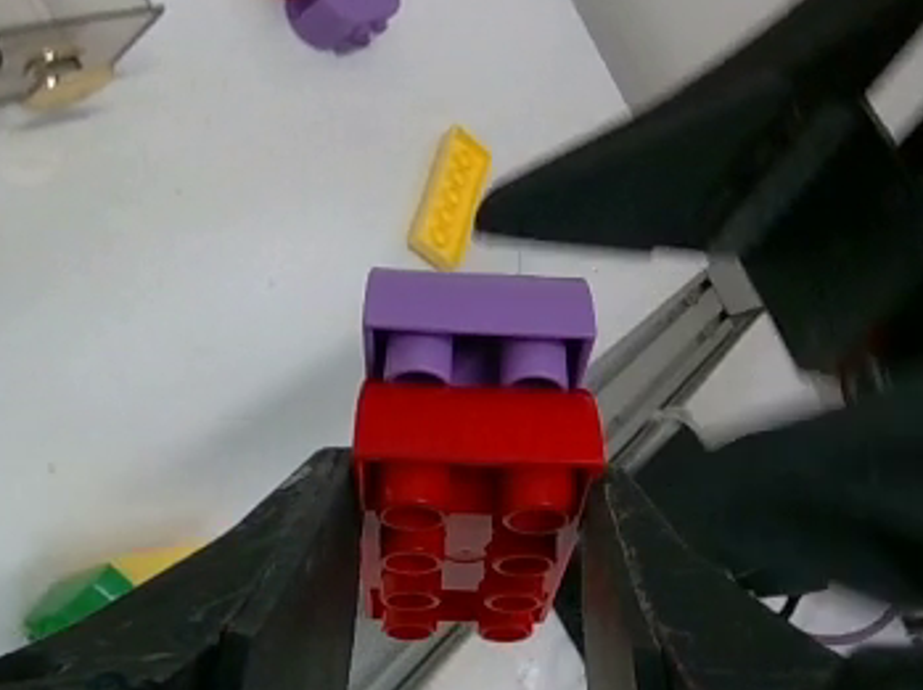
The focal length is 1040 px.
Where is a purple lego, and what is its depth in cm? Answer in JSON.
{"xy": [440, 329], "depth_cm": 13.9}
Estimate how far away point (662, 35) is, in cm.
82.4
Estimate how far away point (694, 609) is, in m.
0.09
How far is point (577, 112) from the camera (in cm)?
76.3
